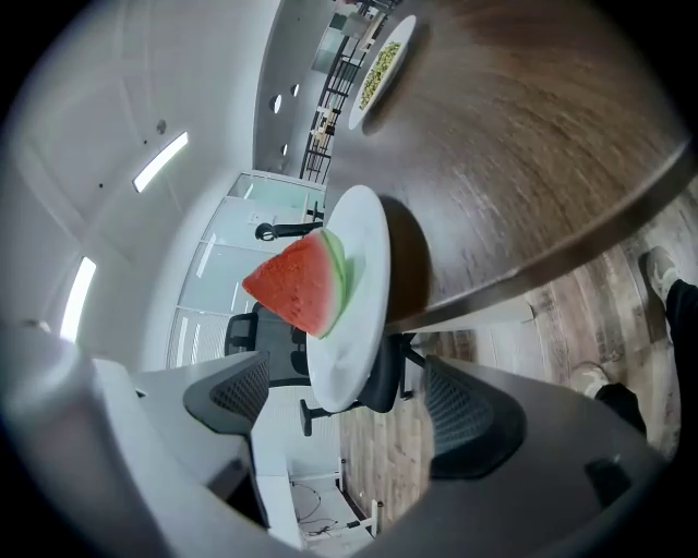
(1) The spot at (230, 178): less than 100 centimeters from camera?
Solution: No
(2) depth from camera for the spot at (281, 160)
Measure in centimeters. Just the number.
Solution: 374.1
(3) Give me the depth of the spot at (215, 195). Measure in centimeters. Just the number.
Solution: 251.2
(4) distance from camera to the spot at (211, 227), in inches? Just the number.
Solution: 89.7
